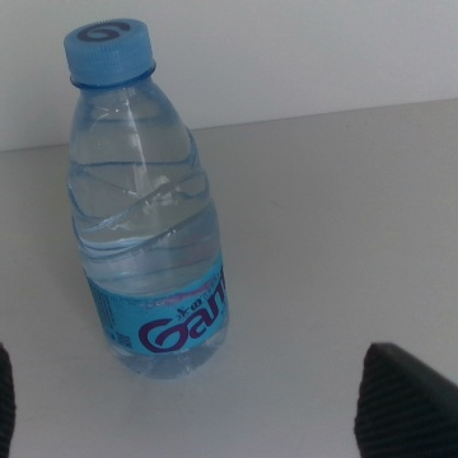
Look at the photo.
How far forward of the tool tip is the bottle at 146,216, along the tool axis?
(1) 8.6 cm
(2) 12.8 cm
2
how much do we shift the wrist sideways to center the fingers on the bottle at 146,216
Left: 1.0 cm
